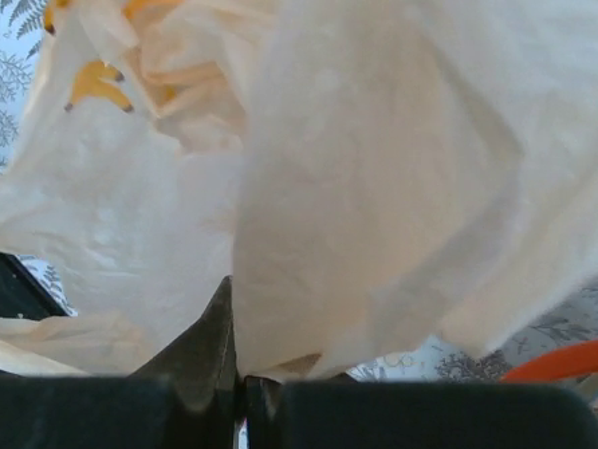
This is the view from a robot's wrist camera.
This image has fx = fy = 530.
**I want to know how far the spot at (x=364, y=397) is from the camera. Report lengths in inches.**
1.4 in.

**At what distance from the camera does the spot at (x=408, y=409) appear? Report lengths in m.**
0.034 m.

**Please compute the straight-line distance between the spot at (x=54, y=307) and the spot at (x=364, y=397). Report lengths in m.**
0.446 m.

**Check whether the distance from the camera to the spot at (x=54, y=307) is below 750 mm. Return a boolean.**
True

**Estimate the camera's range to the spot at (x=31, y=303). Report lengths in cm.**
42.7 cm.

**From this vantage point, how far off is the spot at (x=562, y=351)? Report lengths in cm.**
28.4 cm.

